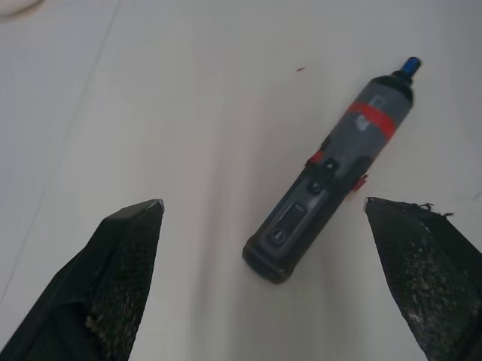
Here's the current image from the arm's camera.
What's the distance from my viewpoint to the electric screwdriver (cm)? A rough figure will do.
18 cm.
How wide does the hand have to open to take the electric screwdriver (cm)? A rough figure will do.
3 cm.
